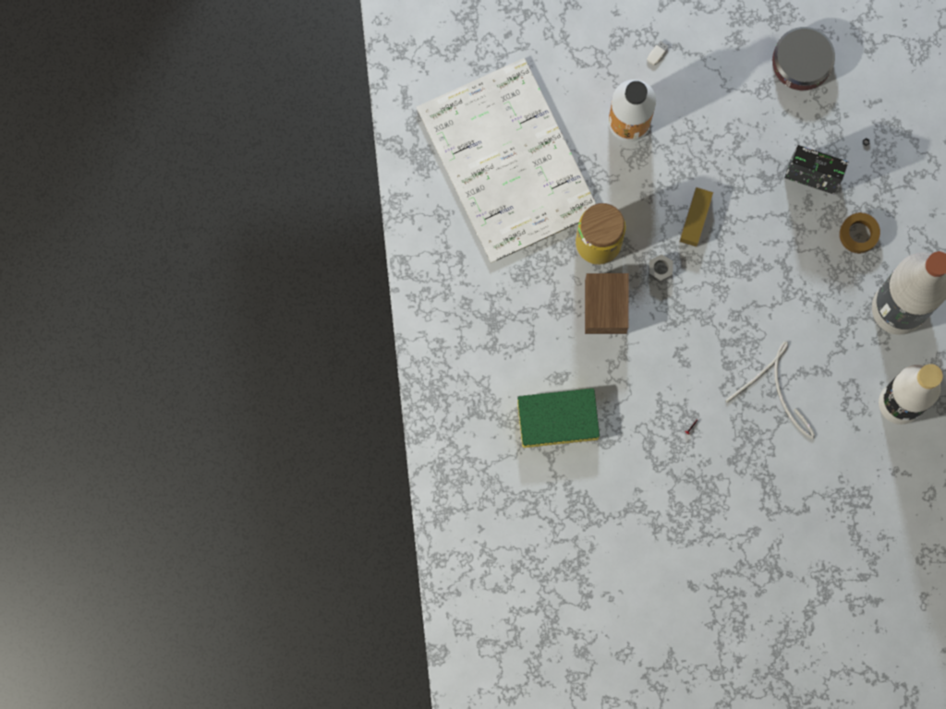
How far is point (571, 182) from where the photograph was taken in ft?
11.365

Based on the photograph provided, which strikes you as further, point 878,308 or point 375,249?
point 375,249

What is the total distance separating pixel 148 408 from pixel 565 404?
987 mm

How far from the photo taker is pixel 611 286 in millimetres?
3399

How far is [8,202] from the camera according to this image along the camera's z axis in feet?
13.718

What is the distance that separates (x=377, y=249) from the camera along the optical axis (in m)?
4.167

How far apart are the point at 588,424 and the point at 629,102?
0.437 metres

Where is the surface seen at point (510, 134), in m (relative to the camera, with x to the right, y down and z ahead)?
(0.052, -0.307, 3.476)

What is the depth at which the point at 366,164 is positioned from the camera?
419.2 centimetres

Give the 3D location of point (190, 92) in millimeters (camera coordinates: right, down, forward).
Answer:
(-476, -442, 4213)

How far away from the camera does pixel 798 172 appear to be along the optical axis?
3421 mm

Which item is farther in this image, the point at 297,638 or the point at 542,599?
the point at 297,638

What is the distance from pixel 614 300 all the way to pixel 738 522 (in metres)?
0.345

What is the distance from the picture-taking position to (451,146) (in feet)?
11.394

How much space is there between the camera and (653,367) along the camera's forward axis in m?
3.429

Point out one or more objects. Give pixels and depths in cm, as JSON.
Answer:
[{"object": "can", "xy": [803, 58], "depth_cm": 346.7}]

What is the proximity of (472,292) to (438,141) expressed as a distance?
21.7cm

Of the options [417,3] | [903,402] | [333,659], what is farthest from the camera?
[333,659]
